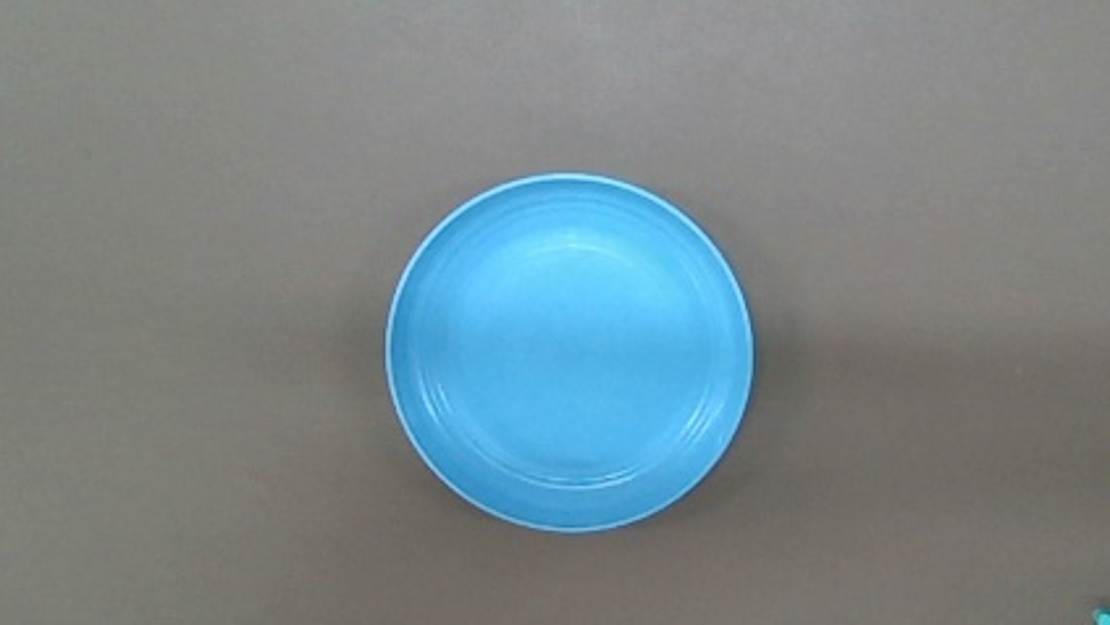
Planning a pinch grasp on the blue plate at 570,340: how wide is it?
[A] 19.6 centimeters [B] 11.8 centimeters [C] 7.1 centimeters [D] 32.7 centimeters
A
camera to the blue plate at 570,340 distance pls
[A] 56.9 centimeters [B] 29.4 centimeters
A
